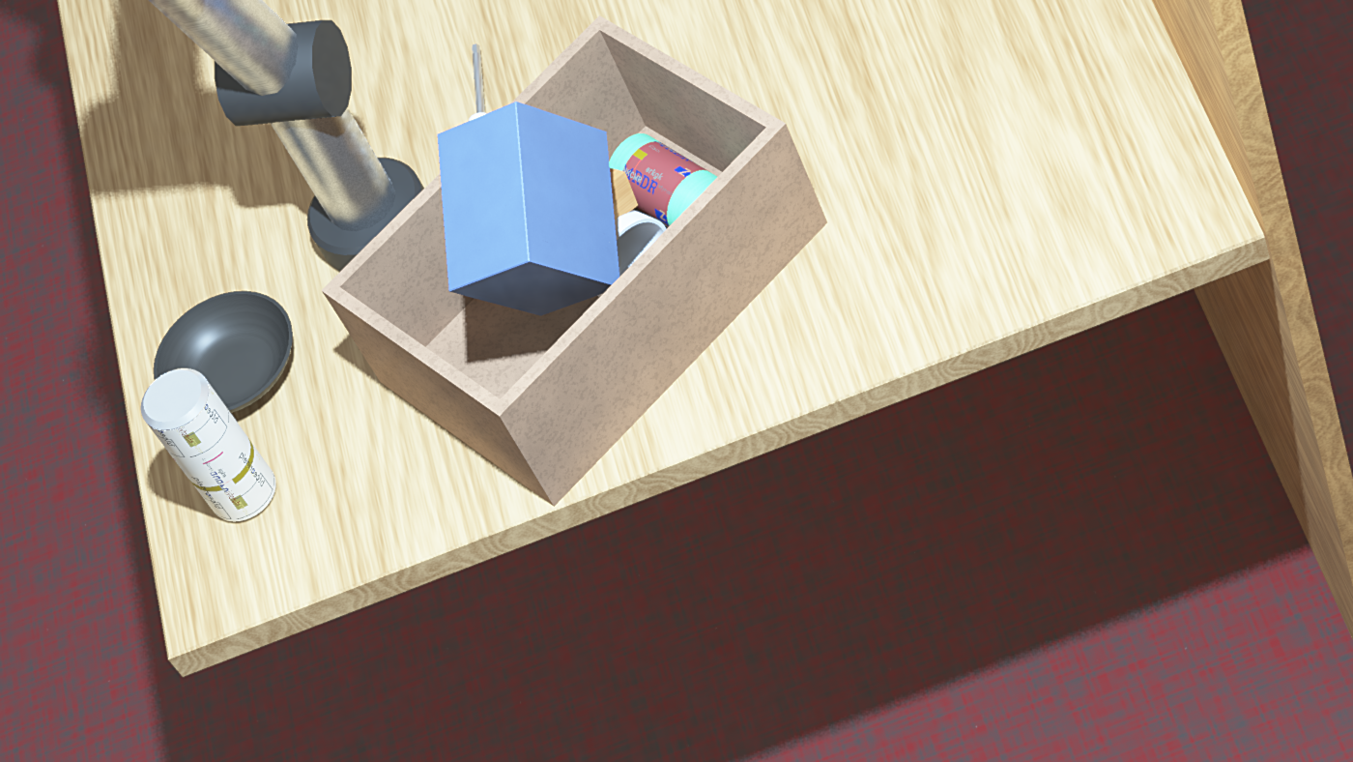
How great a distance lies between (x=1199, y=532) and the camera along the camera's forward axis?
2961mm

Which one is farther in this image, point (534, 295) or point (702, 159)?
point (702, 159)

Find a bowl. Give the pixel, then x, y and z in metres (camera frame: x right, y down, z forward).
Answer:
[230,345], at (-0.347, -0.027, 2.512)

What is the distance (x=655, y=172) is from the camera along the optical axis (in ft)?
7.929

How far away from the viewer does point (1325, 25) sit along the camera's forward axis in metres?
3.251

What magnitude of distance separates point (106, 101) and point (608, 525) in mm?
715

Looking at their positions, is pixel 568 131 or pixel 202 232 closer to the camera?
pixel 568 131

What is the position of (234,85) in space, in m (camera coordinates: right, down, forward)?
(-0.324, -0.216, 2.364)

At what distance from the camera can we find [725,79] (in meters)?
2.523

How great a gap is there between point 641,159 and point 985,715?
74.4 centimetres

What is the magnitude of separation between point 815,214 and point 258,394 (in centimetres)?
44.2

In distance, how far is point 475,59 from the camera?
2.594 meters

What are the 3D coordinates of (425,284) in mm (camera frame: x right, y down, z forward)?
(-188, -72, 2421)

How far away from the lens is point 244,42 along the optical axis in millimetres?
2287

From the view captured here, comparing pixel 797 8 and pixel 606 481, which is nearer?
pixel 606 481

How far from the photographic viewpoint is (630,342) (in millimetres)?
2310

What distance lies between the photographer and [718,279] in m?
2.349

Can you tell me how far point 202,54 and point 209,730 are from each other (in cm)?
76.6
